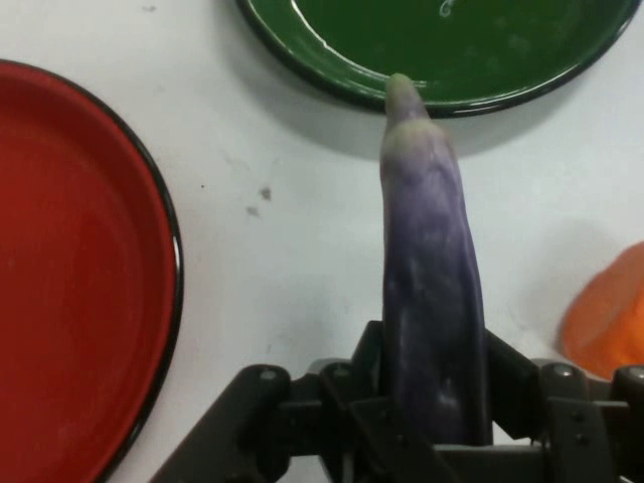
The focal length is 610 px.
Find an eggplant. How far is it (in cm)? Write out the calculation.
Position in the image: (430, 292)
Edges: (384, 263), (475, 257)
Apparent span = sqrt((475 - 384)**2 + (263 - 257)**2) = 91 px
Physical span ~ 2.4 cm
Depth = focal length * physical span / apparent span = 610 * 2.4 / 91 = 16.1 cm
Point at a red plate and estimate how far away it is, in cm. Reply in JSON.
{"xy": [82, 263], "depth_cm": 30.8}
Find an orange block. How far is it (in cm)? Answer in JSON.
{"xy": [609, 322], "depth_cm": 26.2}
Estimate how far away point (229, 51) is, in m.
0.340
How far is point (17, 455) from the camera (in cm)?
28.1
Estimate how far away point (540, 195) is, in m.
0.314
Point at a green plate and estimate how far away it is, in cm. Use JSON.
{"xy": [343, 70], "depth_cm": 32.0}
